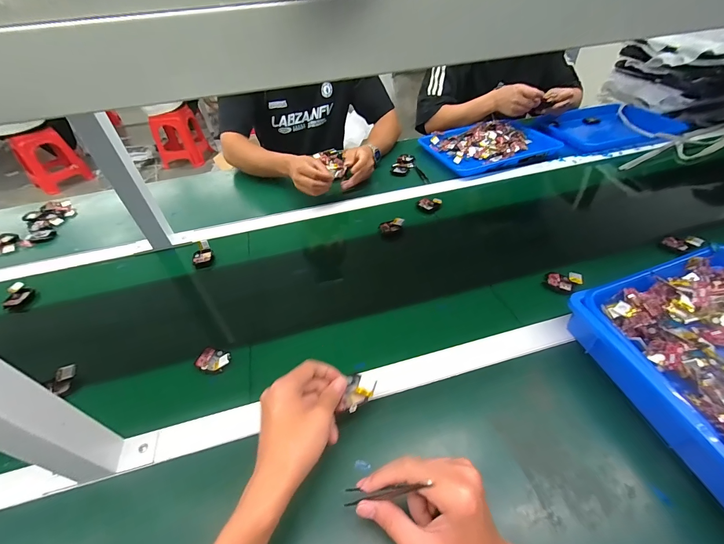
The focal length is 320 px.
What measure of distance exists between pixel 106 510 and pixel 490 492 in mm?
460

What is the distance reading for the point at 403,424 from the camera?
391mm

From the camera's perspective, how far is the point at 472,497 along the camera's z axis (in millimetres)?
255

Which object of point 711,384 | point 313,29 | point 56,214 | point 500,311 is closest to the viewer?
point 711,384

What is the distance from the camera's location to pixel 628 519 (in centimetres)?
32.1

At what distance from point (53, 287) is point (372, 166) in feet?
2.30

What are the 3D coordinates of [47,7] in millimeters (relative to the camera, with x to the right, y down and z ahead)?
(-151, -127, 156)

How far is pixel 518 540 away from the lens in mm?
314

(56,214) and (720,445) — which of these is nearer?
(720,445)

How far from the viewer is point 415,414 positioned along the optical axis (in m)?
0.40

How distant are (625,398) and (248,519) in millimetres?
448

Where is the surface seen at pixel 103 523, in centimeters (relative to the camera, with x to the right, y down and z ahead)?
(-31.4, 30.6, 39.5)

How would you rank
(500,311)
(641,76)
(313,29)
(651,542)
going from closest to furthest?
(651,542) < (500,311) < (313,29) < (641,76)

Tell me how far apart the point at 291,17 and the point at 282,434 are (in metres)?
0.98

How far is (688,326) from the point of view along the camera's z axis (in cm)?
41.2

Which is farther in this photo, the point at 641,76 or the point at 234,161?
the point at 641,76

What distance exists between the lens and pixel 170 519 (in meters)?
0.44

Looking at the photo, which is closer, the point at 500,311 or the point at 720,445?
the point at 720,445

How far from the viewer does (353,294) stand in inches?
36.42

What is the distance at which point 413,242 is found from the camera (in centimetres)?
86.3

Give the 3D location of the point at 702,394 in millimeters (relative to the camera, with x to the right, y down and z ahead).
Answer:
(371, 133, 353)

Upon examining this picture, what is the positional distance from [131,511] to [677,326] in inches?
29.06

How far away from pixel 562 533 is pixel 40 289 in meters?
0.89
